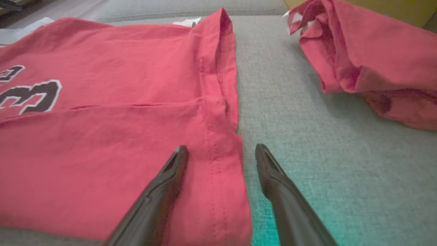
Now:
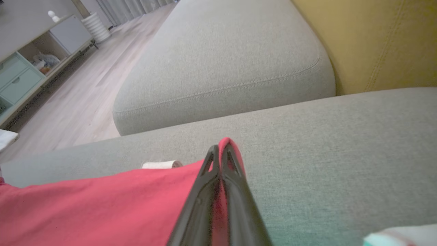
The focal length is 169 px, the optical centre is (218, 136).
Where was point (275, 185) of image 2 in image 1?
[243, 24]
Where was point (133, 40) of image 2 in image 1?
out of view
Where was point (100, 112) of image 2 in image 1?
hidden
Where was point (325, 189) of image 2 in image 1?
[273, 26]
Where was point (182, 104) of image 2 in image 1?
[169, 17]
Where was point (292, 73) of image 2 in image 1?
[261, 9]
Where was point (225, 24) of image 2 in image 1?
out of view
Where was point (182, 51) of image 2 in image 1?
out of view
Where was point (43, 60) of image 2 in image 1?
out of view
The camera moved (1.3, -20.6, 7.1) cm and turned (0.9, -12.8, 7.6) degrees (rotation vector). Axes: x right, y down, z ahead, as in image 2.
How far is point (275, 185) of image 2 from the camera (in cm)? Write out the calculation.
In image 1: (243, 24)
Lens distortion: small
Without the rotation = (243, 24) rotated by (-0.9, 12.8, -7.6) degrees = (267, 17)
Parallax in y = 17 - 185 = -168 px
Pixels from centre = 17 - 136 = -119 px
Depth = (focal length * move down - pixels from centre * move ahead) / parallax = (169 * (-20.6) - (-119) * 7.1) / (-168) = (-3481.4 - (-844.9)) / (-168) = -2636.5 / (-168) = 15.7 cm
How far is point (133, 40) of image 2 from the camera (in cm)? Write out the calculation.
In image 1: out of view, so can't triangulate
Depth ≈ 204.2 cm
